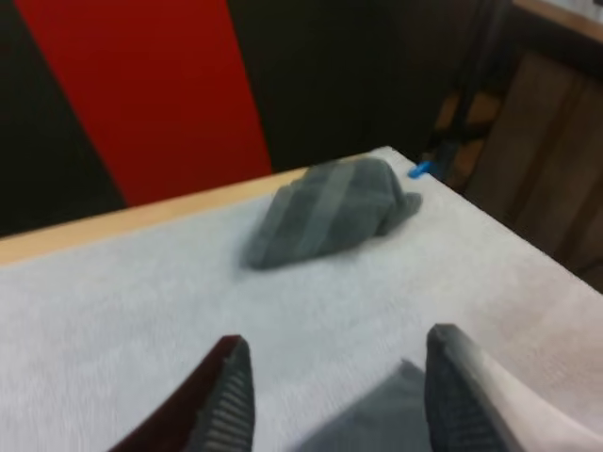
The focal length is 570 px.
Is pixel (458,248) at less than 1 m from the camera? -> Yes
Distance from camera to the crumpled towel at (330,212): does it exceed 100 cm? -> No
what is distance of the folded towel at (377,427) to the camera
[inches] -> It's 16.7 in away.
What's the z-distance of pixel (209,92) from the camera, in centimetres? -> It's roughly 91.3 cm from the lens.
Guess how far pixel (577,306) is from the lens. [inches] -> It's roughly 23.2 in from the lens.
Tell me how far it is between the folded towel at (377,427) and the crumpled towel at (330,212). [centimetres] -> My estimate is 24.4 cm.
